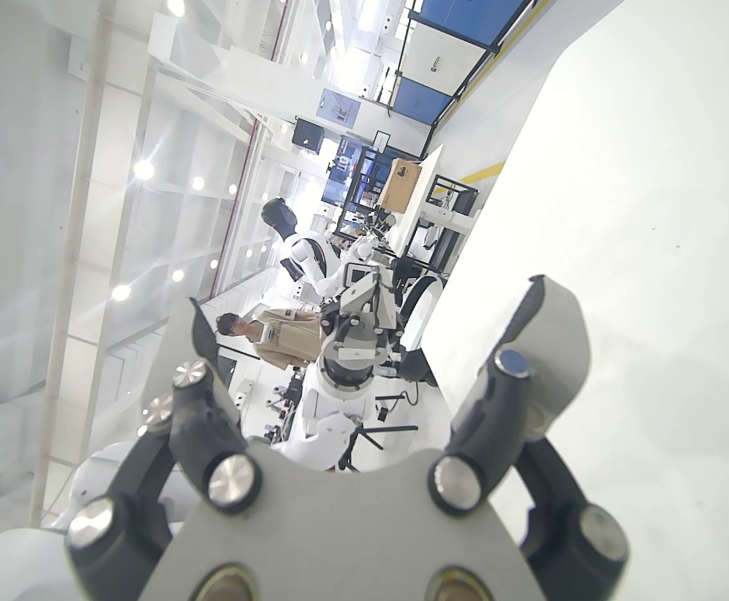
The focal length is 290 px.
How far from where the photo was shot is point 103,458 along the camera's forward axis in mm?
485

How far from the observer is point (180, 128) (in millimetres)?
3377

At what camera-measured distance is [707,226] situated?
0.182m

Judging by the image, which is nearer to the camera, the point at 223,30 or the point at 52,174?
the point at 52,174

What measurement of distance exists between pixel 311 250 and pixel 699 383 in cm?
131.0

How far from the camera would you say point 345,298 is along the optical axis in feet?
0.892

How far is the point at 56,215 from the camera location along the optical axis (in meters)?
2.658

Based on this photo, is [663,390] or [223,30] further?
[223,30]

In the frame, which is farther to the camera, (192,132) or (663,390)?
(192,132)

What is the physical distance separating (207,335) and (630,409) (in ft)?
0.868

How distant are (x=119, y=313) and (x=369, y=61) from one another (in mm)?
5426

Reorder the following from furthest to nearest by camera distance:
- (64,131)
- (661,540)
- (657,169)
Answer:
(64,131) > (657,169) > (661,540)

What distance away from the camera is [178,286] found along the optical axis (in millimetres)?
4523

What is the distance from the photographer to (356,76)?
4.766 m

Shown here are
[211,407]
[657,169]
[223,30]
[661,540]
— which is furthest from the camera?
[223,30]

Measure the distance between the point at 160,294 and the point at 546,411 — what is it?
202.46 inches

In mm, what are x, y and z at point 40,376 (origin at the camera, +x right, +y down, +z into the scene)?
(-3429, 782, 3199)

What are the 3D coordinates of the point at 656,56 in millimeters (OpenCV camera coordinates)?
(277, -231, 248)

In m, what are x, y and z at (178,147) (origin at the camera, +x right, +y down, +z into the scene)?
(-2.315, -1.923, 3.474)

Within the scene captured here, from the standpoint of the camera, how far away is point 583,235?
0.919 feet

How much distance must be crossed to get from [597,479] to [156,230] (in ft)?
15.172

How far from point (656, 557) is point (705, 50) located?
357mm

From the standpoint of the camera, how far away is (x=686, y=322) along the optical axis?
0.183m
